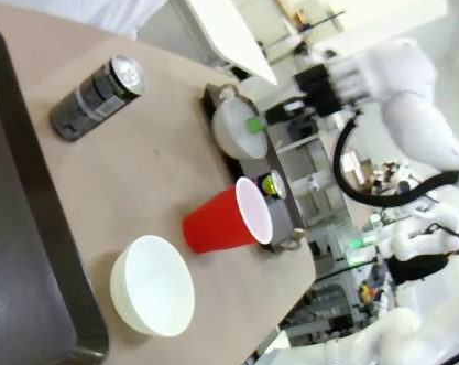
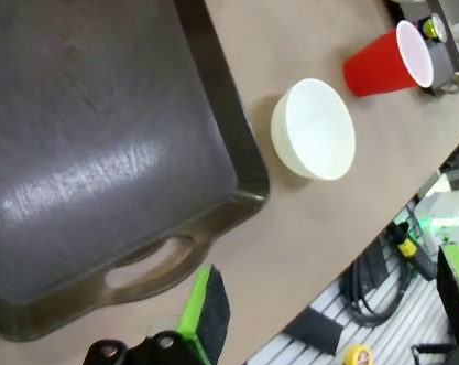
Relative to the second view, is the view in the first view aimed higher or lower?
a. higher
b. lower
a. higher
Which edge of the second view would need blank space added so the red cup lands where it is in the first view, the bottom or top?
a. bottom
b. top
b. top
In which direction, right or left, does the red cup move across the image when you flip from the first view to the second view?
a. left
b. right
b. right
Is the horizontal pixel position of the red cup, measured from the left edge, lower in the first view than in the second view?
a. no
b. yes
b. yes
